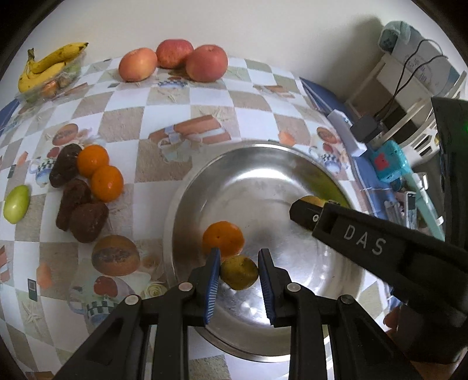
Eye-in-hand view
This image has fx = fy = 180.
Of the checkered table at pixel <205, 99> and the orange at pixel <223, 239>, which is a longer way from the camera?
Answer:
The checkered table.
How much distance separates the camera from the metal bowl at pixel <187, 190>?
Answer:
15.0cm.
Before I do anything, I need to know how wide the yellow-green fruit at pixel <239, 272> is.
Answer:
2.5cm.
